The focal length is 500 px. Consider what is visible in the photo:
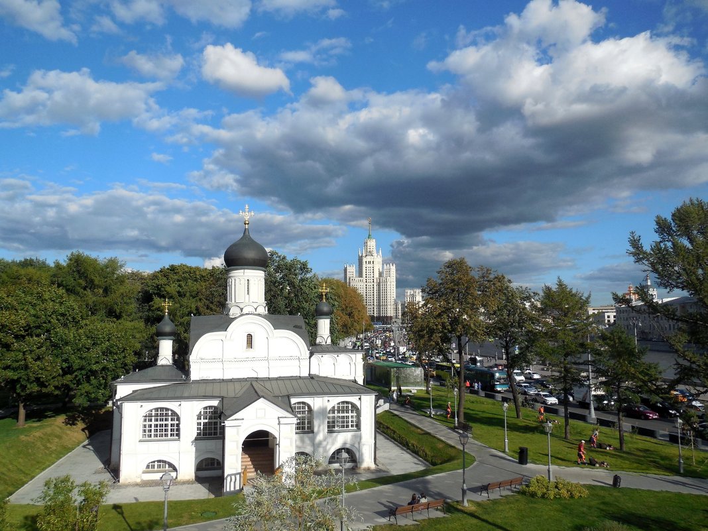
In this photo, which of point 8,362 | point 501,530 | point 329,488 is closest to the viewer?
point 329,488

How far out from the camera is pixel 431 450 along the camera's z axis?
2866 centimetres

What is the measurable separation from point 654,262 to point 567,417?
15.6 metres

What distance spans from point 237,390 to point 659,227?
70.3 ft

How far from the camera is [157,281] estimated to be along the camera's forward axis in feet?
165

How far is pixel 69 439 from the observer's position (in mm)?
31781

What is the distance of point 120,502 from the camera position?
2175 cm

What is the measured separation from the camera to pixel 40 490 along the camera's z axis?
23500mm

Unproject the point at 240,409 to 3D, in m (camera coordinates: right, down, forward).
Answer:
(-5.41, 6.89, 23.73)

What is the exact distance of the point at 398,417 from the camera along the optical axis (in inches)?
1403

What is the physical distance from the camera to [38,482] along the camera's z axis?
2464 centimetres

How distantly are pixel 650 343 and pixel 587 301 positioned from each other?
51130 mm

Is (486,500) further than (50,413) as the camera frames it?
No

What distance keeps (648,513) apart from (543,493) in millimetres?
3709

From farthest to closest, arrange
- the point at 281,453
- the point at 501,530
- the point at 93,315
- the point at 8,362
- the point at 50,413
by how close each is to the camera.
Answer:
the point at 93,315, the point at 50,413, the point at 8,362, the point at 281,453, the point at 501,530

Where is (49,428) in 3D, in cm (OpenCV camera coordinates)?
(-1898, 1016, 3089)

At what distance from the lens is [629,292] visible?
1991cm

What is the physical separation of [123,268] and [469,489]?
4142cm

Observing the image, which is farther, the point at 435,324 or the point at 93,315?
the point at 93,315

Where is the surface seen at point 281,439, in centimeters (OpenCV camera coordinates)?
(-355, 849, 2423)

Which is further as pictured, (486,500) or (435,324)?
(435,324)

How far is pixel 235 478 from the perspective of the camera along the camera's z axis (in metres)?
23.3

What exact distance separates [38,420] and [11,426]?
2.44 metres
